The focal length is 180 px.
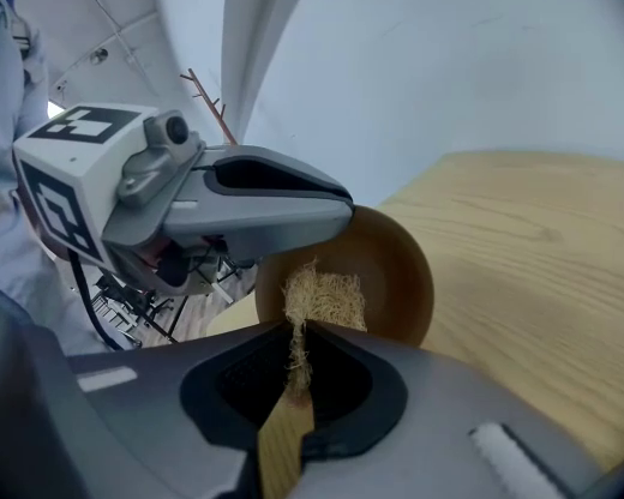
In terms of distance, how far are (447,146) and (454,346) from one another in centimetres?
43.7

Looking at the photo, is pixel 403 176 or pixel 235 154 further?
pixel 403 176

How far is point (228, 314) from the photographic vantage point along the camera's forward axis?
0.24 m

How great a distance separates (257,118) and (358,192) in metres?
0.90

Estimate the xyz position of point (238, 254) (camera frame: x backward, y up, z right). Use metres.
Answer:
(-0.096, -0.003, -0.041)

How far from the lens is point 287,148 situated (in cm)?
98.6

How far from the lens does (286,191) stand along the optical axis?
99 millimetres

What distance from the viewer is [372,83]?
34.9cm

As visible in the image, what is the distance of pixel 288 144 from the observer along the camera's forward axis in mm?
945

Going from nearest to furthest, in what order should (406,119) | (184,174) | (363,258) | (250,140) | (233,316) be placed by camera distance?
(184,174), (363,258), (233,316), (406,119), (250,140)

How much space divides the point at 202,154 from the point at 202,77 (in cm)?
154.6

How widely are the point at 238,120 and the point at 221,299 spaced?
1827 millimetres

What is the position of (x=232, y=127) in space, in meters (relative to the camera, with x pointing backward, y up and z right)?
(-1.375, 1.130, -0.739)

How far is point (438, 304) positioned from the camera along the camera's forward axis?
133 millimetres

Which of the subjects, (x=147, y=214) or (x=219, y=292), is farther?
(x=219, y=292)

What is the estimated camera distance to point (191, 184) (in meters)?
0.09

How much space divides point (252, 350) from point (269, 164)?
11.0cm

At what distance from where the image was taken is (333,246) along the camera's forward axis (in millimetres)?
136

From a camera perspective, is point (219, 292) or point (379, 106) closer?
point (379, 106)

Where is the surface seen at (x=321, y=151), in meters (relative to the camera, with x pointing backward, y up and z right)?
(-0.751, 0.442, 0.045)

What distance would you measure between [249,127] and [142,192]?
1594 millimetres

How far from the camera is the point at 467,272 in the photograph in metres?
0.14

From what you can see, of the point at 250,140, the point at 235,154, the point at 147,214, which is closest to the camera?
the point at 147,214
